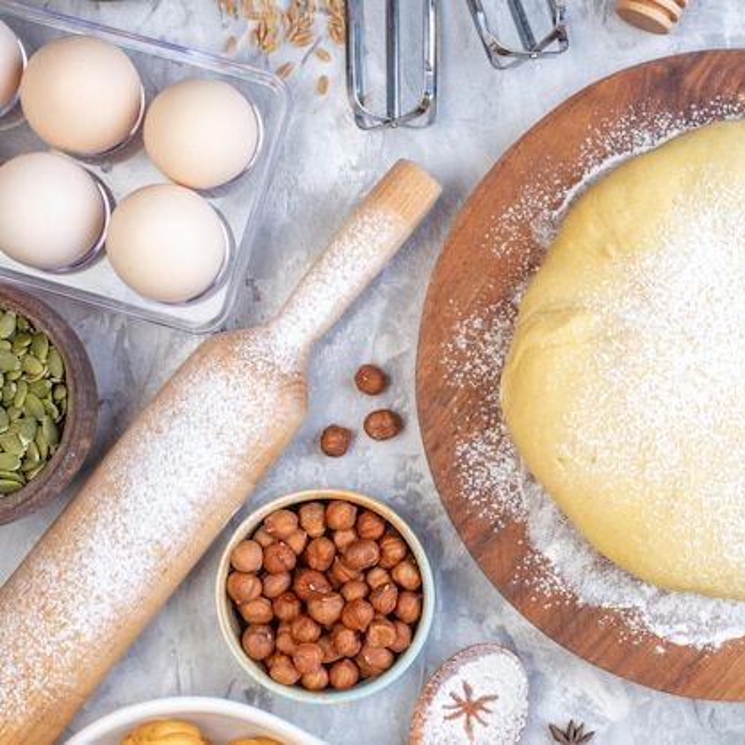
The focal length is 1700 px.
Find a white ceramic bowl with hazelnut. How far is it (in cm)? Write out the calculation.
Location: (325, 596)
Edge pixels: (218, 571), (432, 619)
Apparent span = √((432 − 218)² + (619 − 571)²) = 219 px
Physical span ≈ 9.2 cm
Distance = focal length × physical span ÷ apparent span = 1700 × 9.2 ÷ 219 = 71.4 cm
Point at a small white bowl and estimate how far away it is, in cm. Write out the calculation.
Location: (237, 624)
Edge pixels: (221, 558), (425, 642)
Apparent span = √((425 − 221)² + (642 − 558)²) = 221 px
Physical span ≈ 9.1 cm
Distance = focal length × physical span ÷ apparent span = 1700 × 9.1 ÷ 221 = 70.0 cm
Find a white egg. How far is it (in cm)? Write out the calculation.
Location: (81, 95)
Edge pixels: (27, 61), (136, 129)
Apparent span = √((136 − 27)² + (129 − 61)²) = 128 px
Physical span ≈ 5.2 cm
Distance = focal length × physical span ÷ apparent span = 1700 × 5.2 ÷ 128 = 69.1 cm
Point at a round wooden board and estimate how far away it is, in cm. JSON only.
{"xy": [519, 248], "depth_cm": 69.8}
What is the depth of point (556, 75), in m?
0.74
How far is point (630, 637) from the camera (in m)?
0.70
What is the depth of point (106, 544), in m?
0.70
